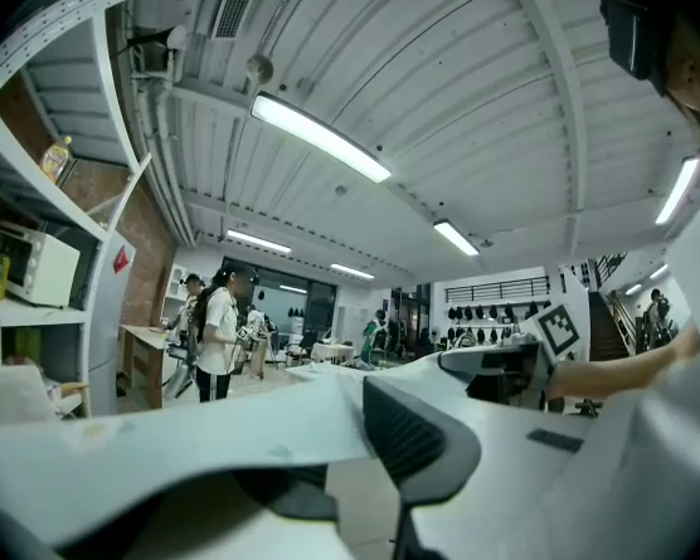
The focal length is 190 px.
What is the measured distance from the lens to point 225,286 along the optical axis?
1.24 meters

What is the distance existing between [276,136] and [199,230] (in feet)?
10.81

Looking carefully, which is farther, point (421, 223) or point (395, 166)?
point (421, 223)

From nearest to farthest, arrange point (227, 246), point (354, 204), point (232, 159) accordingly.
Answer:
point (232, 159)
point (354, 204)
point (227, 246)

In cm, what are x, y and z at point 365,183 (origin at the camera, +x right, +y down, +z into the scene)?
(19.1, -117.9, 216.8)

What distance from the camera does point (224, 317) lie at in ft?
3.71

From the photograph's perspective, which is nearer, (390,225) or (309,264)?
(390,225)

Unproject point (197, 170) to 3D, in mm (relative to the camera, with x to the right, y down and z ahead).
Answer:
(-2034, -1489, 1935)

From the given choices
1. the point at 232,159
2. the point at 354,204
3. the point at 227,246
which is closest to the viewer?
the point at 232,159

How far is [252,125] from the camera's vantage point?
56.31 inches

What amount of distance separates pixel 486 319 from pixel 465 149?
2.98m

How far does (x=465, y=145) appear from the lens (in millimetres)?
1421

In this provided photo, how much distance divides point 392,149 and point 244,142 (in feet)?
5.04

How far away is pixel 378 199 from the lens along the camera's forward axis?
2431 mm

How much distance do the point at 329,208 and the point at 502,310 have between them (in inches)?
138.99

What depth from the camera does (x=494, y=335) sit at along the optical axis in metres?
2.89

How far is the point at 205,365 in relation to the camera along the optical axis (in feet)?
3.38

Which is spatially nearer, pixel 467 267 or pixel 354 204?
pixel 354 204

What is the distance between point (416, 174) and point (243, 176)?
213.8 centimetres

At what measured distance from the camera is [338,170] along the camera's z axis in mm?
2015

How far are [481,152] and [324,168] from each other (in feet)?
5.45

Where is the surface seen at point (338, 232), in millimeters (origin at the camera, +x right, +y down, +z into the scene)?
(-220, -886, 3447)

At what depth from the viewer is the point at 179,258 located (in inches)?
129.75
